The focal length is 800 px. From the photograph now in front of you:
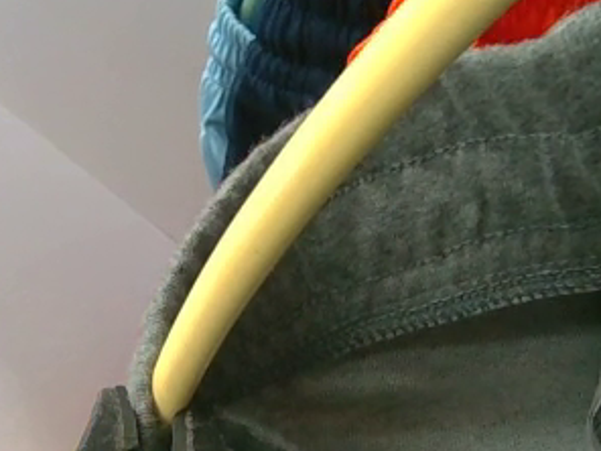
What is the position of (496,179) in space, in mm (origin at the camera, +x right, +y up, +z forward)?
(37, 8, 162)

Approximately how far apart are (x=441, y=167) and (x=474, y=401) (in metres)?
0.058

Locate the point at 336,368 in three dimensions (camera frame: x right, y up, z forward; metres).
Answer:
(0.007, -0.030, 0.167)

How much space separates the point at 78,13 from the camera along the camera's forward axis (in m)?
0.817

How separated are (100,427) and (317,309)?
57 millimetres

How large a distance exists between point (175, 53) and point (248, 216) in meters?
0.741

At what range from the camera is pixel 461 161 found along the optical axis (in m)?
0.158

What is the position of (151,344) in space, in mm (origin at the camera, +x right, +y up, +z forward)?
(-26, -21, 136)

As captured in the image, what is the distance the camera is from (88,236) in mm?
1032

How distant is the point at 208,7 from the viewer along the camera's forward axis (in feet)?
2.467

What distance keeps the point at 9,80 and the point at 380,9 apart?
0.788 metres

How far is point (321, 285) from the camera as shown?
0.158 meters

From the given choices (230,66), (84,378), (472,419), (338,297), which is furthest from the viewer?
(84,378)

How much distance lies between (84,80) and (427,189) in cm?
80.4

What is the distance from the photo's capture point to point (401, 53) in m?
0.090

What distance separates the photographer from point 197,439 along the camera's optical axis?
0.363 feet

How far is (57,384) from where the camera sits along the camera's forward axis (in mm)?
962

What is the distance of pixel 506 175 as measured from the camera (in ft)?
0.531

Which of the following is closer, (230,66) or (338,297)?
(338,297)

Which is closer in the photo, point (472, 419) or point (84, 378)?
point (472, 419)

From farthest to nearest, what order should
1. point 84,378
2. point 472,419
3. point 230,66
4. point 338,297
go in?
point 84,378 → point 230,66 → point 472,419 → point 338,297

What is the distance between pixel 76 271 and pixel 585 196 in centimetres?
91.4

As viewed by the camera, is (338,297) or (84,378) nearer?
(338,297)
